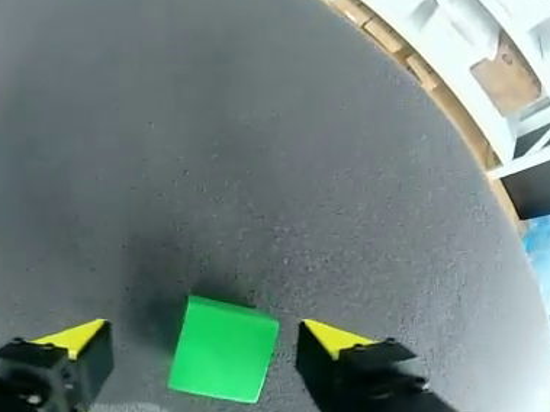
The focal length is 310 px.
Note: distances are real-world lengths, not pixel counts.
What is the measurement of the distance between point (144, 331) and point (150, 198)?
0.172 feet

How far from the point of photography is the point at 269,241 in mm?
120

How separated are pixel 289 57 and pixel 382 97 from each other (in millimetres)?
52

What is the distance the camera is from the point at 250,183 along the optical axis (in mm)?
123

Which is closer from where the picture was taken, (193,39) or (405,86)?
(193,39)

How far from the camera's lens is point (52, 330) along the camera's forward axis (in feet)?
0.302

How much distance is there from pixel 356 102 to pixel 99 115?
120 millimetres

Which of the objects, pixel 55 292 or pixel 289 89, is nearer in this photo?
pixel 55 292

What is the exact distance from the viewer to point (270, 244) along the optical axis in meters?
0.120

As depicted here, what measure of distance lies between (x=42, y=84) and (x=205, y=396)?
160 millimetres

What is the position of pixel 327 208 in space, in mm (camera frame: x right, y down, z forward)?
(22, 1, 129)

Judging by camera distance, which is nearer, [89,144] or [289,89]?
[89,144]

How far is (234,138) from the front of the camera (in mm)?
124

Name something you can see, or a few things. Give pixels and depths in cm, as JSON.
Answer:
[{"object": "green cube", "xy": [224, 345], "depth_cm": 8.3}]

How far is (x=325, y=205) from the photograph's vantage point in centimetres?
12.9

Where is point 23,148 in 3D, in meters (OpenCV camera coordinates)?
(-0.109, -0.028, 0.101)

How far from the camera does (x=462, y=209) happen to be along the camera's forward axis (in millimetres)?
150

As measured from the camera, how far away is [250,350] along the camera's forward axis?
85mm
